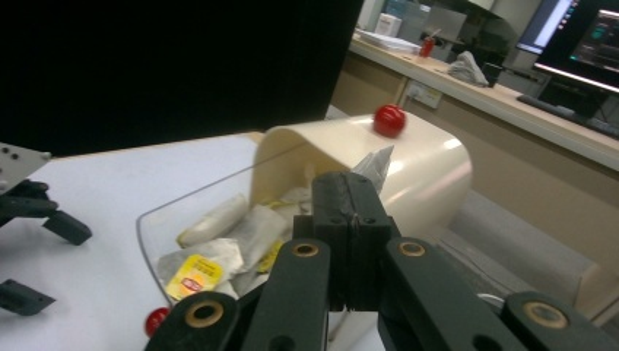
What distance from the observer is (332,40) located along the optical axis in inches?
47.39

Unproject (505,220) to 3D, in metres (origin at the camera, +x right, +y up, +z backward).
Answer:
(1.265, -0.279, -2.015)

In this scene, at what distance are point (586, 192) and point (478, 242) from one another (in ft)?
2.056

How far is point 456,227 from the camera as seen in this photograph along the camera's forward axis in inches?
71.12

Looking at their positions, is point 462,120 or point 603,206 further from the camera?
point 462,120

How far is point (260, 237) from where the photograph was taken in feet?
0.756

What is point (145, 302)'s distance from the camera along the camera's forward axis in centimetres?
30.6

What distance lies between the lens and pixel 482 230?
6.061ft

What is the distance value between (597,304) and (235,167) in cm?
159.8

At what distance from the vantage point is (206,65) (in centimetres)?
91.4

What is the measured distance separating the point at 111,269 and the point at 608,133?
1.749 metres

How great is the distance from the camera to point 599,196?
1.173m

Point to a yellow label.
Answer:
(191, 277)

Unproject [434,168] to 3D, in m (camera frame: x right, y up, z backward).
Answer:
(0.091, 0.005, -0.228)

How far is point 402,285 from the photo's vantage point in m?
0.063

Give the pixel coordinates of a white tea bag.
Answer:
(377,165)

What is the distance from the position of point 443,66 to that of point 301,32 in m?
1.010

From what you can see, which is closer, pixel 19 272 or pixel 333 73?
pixel 19 272
